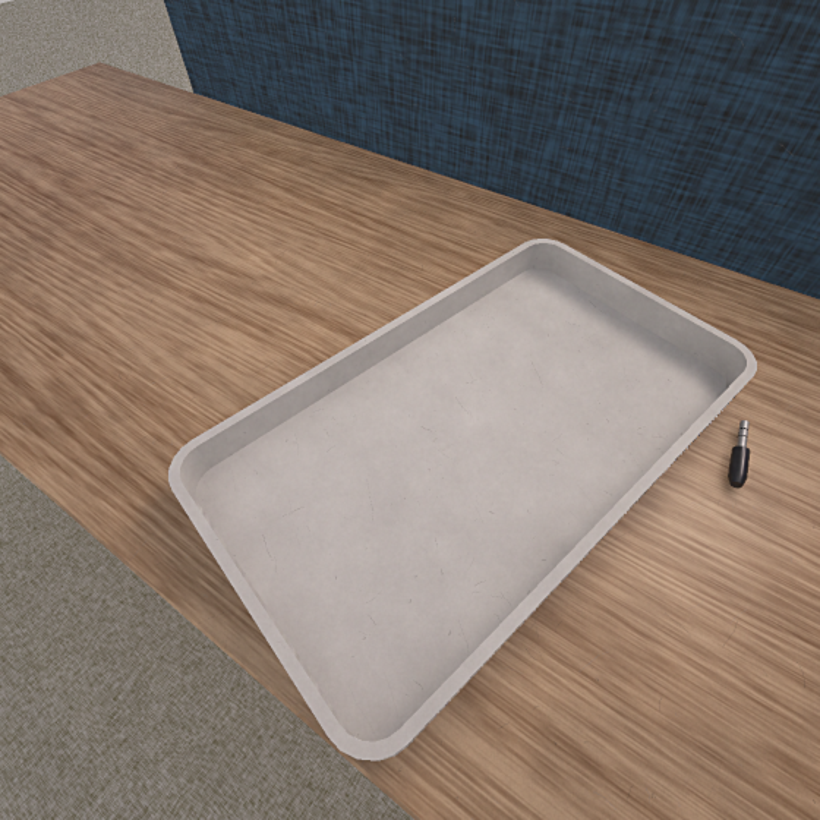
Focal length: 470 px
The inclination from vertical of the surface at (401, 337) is 1°.
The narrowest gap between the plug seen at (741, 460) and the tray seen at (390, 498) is 1.5 cm.
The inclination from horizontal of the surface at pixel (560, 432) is 0°.
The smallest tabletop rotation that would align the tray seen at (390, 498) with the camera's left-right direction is 41°.
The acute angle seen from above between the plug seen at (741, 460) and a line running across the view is 62°.
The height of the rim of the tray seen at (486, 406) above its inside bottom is 3.0 cm.
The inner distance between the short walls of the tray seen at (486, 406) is 39.3 cm.
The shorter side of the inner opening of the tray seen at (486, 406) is 21.6 cm.
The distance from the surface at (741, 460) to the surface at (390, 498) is 26.0 cm.
